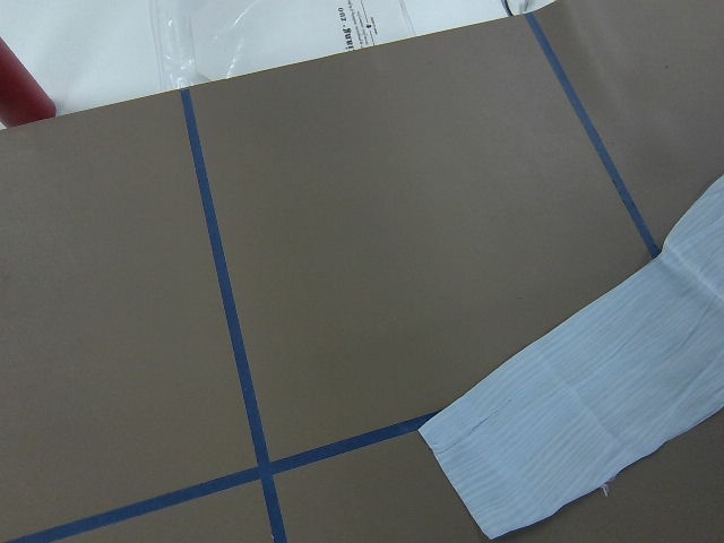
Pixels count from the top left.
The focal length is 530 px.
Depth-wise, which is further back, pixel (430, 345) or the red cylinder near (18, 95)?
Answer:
red cylinder near (18, 95)
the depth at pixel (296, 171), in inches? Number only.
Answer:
21
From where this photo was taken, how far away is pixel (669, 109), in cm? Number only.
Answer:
56
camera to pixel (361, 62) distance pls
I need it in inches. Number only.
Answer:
23
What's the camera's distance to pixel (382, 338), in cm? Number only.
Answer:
47
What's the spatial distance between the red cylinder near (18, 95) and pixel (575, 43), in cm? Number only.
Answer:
64
